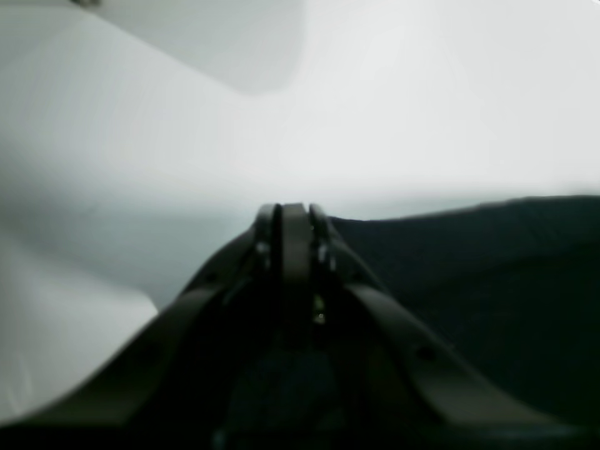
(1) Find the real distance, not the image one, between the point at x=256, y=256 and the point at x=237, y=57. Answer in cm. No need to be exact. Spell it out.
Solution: twenty-seven centimetres
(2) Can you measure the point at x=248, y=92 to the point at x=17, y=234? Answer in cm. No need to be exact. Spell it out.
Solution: twenty-one centimetres
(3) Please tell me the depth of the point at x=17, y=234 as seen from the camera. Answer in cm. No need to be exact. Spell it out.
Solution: twenty-three centimetres
